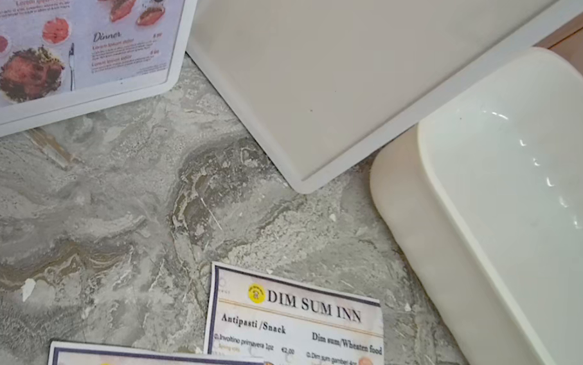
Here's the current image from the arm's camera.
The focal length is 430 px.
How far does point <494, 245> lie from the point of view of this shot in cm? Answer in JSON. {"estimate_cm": 45.3}
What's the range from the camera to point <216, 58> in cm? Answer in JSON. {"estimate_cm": 33.8}
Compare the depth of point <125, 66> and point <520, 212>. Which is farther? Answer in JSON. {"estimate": "point <520, 212>"}
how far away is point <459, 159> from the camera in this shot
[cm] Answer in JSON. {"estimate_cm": 46.8}
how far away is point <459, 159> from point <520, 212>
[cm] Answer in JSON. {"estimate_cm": 7.3}
